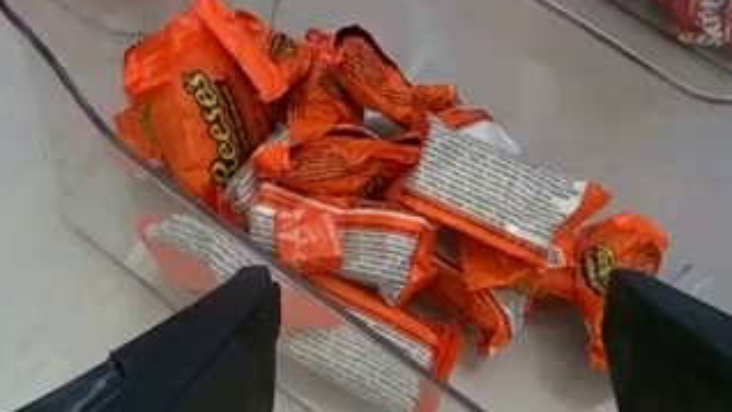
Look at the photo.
Please compare pixel (657, 12) and pixel (100, 54) and say which is nearer to the camera. Tell me briefly. Answer: Should be pixel (100, 54).
depth check: pixel (5, 201) vs pixel (512, 111), which is farther
Tell me briefly. Answer: Pixel (512, 111) is more distant.
please estimate depth for pixel (183, 31)
[mm] Tell me briefly. Answer: Its depth is about 275 mm.
